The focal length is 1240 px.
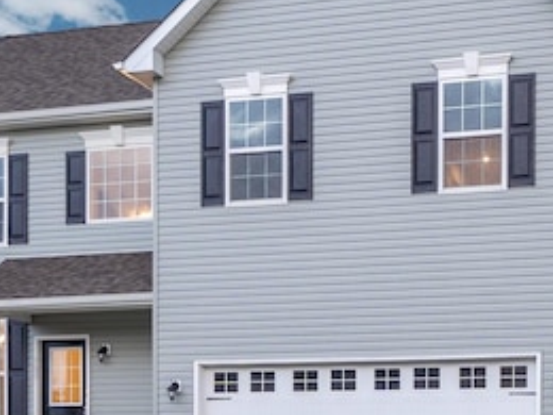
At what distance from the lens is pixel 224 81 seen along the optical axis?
19816 millimetres

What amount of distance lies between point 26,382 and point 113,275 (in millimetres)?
2988

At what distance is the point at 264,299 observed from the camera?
19.2m

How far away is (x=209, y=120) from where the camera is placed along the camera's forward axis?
19.9 m

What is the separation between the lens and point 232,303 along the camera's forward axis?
1936 cm

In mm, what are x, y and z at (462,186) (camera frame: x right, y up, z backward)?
(2732, 316, -18139)

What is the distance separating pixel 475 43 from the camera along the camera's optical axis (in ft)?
59.9

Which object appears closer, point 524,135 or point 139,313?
point 524,135

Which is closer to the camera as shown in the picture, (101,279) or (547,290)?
(547,290)

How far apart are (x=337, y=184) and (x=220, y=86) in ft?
8.41

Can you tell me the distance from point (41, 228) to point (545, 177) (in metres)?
10.1

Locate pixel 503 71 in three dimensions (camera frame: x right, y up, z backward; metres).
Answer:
(3.30, 1.99, -18.00)

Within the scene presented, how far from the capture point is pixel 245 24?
65.1 feet

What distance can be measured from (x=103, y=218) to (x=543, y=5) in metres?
9.30

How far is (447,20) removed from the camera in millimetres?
18476

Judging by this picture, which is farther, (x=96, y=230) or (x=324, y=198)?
(x=96, y=230)

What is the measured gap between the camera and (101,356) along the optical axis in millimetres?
22371

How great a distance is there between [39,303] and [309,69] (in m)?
6.18

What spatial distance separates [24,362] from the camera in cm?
2303

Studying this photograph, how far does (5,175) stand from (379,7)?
28.6ft

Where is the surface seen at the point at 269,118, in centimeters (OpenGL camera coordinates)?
(-11, 139, -1949)
